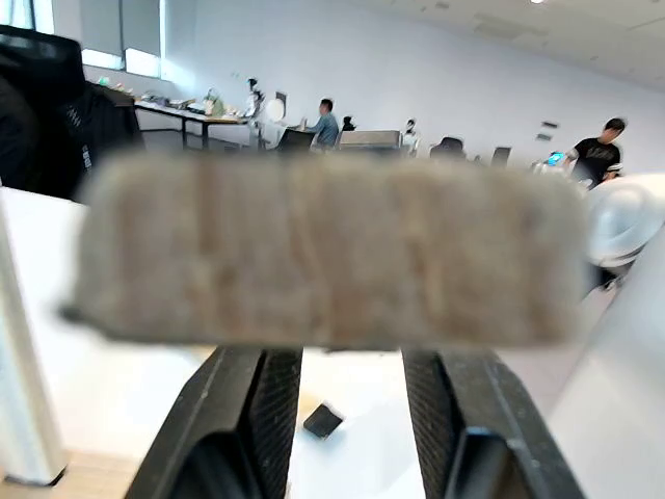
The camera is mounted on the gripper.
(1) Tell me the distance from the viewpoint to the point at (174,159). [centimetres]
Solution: approximately 5.0 cm
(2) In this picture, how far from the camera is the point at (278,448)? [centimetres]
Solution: approximately 7.0 cm
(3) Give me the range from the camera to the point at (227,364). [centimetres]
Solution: approximately 6.3 cm
